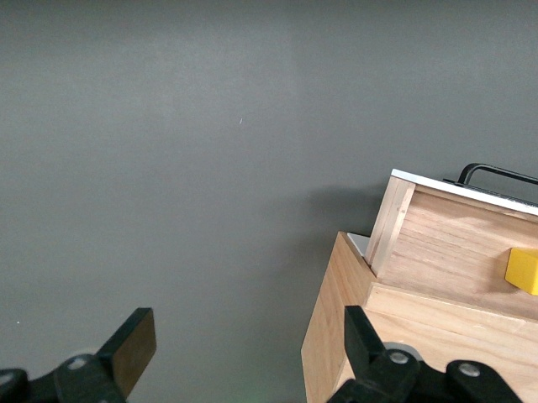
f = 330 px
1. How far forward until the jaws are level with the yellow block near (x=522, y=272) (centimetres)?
It's 26.7 centimetres.
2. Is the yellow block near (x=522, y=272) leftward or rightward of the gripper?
Looks like right.
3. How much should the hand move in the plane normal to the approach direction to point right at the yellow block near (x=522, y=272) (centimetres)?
Go 34.7 centimetres to the right and 5.2 centimetres down.
